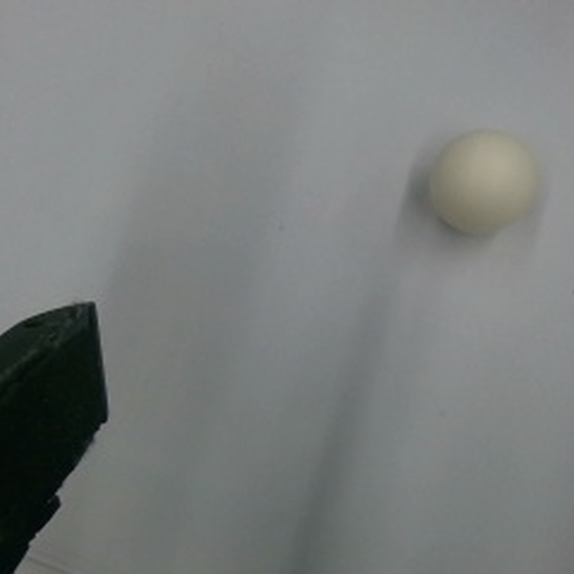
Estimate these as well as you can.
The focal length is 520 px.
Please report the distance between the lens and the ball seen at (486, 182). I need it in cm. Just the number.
19.0
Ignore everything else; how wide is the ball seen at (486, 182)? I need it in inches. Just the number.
1.6
